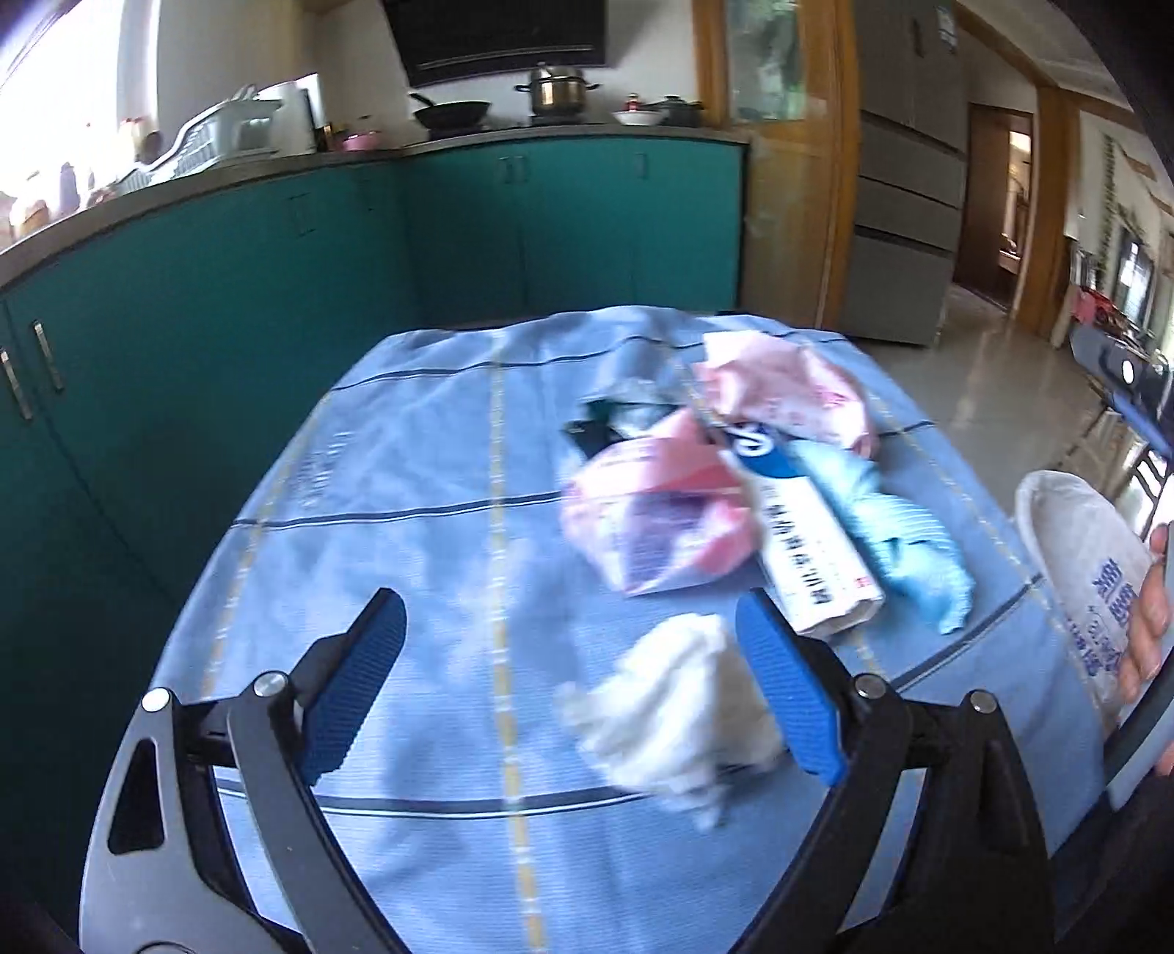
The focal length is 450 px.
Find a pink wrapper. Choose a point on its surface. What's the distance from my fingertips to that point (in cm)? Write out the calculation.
Where the fingertips would meet: pixel (567, 589), depth ≈ 13.1 cm
Pink wrapper: pixel (658, 511), depth ≈ 18.7 cm
Forward = object depth − fingertip depth = 18.7 − 13.1 = 5.6 cm
Right of the fingertips ≈ 3.8 cm
Down from the fingertips ≈ -1.8 cm
Distance = √(forward² + right² + down²) = √(5.6² + 3.8² + (-1.8)²) = 7.0 cm
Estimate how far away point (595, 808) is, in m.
0.126
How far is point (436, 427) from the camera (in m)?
0.317
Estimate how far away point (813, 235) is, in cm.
102.4
